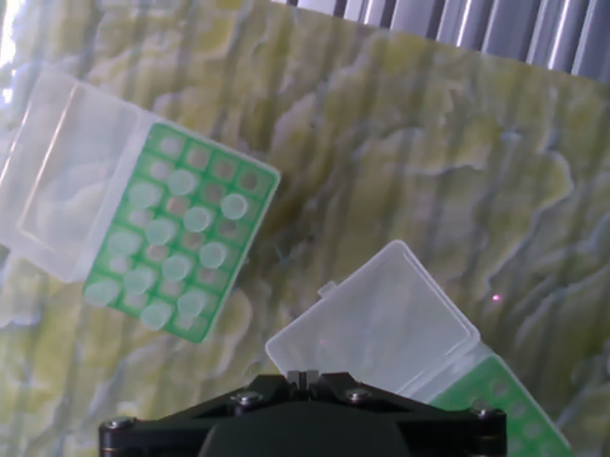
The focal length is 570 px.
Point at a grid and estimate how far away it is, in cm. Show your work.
Location: (229, 173)
Edges: (143, 321), (219, 145)
Size in the image = sqrt((219 - 143)^2 + (321 - 145)^2) = 192 px
Real size: about 12.1 cm
Depth = focal length * real size / size in the image = 570 * 12.1 / 192 = 35.9 cm
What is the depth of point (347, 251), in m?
0.499
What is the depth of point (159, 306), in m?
0.363
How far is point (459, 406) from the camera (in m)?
0.374
